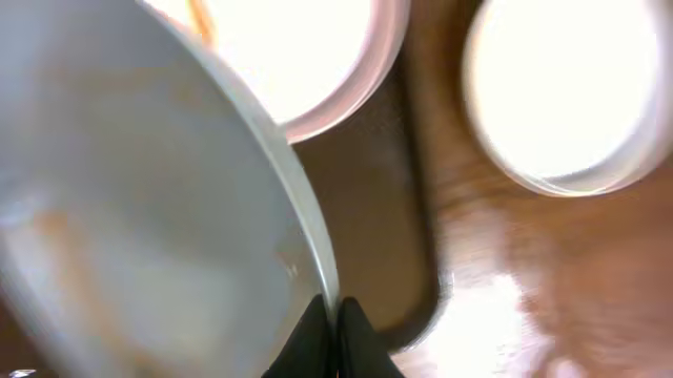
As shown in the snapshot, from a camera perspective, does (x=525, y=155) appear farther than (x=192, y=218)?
Yes

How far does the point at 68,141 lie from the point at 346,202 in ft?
0.549

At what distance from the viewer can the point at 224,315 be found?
128 millimetres

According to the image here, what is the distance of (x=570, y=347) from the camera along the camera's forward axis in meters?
0.289

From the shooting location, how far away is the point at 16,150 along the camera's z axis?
134 millimetres

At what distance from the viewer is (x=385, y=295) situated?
25.9cm

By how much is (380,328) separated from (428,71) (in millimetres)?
199

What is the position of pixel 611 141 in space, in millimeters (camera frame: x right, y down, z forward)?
(231, -39, 281)

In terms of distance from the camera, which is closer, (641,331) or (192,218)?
(192,218)

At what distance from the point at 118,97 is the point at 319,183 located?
0.483 feet

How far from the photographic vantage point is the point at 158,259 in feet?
0.432

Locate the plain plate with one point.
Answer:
(568, 90)

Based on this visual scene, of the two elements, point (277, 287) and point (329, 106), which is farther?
point (329, 106)

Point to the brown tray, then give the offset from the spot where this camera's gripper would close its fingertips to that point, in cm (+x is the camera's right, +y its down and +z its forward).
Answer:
(405,210), offset (5.5, -1.7, 16.4)

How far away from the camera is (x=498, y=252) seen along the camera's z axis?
0.274 m

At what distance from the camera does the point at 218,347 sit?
13.2cm

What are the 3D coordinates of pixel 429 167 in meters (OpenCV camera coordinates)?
(0.074, -0.015, 0.262)

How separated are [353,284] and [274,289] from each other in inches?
5.71

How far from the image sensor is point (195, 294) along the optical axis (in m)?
0.130

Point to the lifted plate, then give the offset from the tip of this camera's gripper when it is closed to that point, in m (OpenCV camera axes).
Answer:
[138,210], offset (-0.074, -0.026, 0.034)
